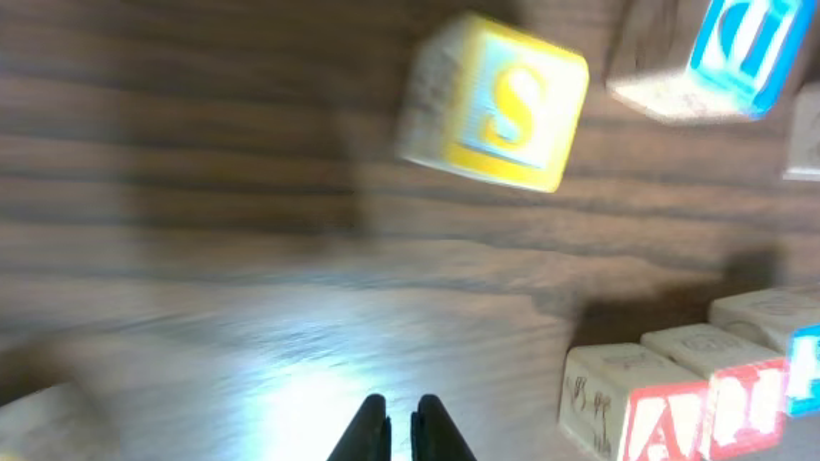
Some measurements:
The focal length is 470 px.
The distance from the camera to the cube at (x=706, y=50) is 11.0 cm.
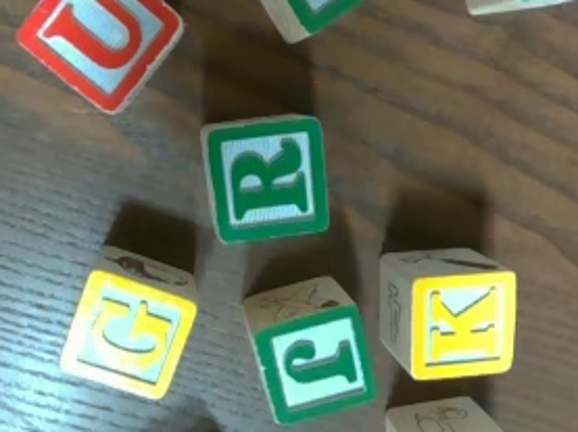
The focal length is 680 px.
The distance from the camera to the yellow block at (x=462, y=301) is 18.7 cm.
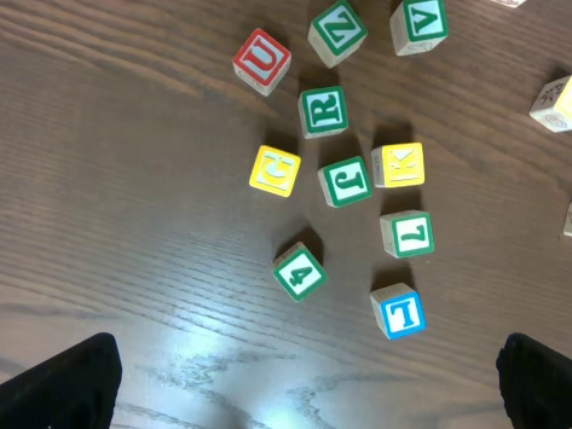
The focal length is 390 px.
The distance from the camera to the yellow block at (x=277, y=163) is 27.6 cm.
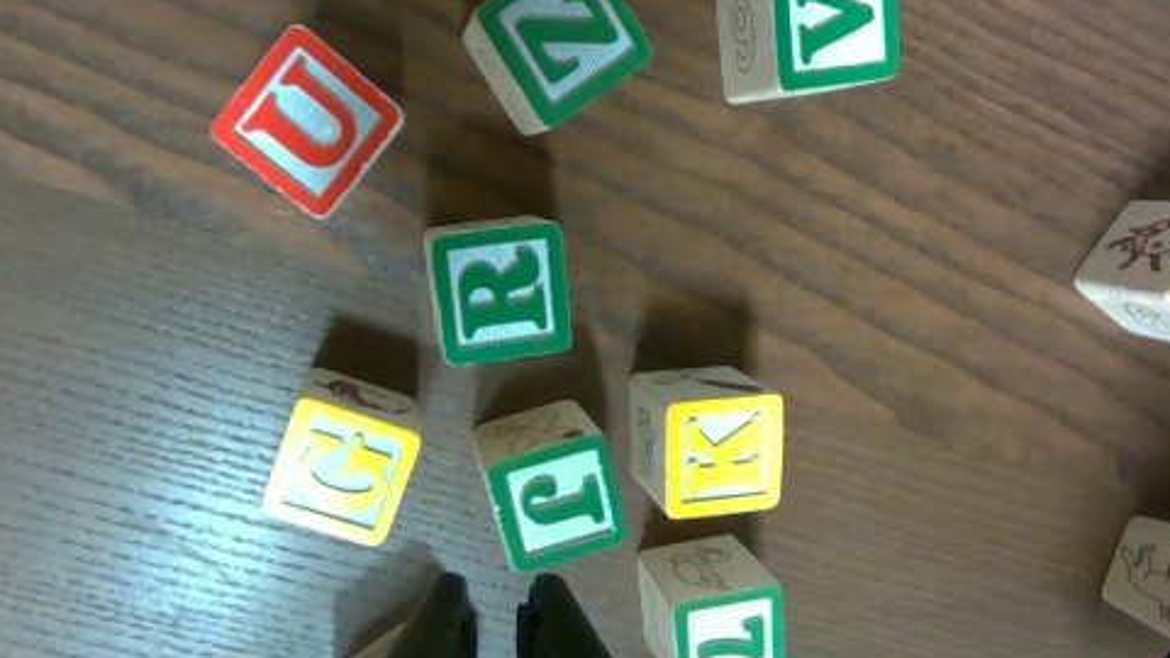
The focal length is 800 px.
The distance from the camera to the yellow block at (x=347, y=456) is 18.2 cm.
